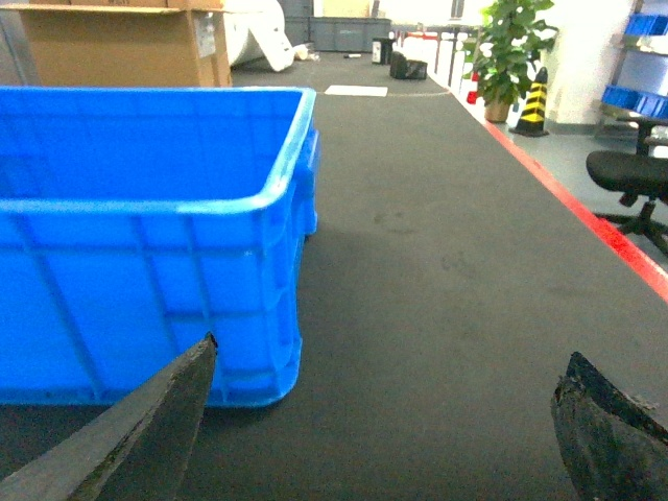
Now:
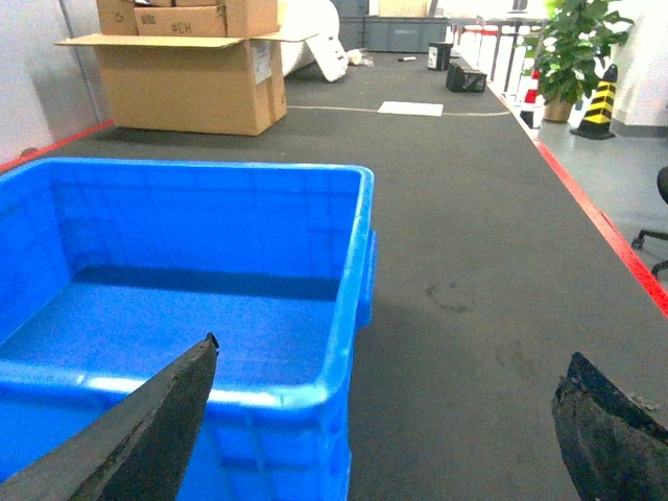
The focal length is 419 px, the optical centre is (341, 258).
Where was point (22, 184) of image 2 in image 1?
out of view
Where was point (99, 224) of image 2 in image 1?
[31, 161]
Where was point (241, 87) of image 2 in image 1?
[184, 59]
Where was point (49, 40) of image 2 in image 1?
out of view
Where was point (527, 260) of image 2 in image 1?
[468, 196]
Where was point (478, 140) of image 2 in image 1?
[421, 113]
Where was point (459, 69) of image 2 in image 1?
[402, 57]
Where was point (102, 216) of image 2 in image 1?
[34, 151]
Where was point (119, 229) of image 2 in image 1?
[54, 165]
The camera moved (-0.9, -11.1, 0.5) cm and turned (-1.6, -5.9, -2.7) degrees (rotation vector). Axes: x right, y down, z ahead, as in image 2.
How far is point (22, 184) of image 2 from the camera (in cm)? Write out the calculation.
Match in image 1: out of view, so can't triangulate
Depth by eye ≈ 49.2 cm
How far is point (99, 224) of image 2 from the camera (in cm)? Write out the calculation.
Match in image 1: (31, 161)
Lens distortion: small
With the camera's turn undone = (31, 161) rotated by (1.6, 5.9, 2.7) degrees = (96, 143)
Disparity in y = 143 - 224 = -81 px
Pixels from centre = 143 - 258 = -115 px
Depth = (focal length × move down - pixels from centre × move ahead) / disparity = (419 × (-11.1) - (-115) × 0.5) / (-81) = (-4650.9 - (-57.5)) / (-81) = -4593.4 / (-81) = 56.7 cm
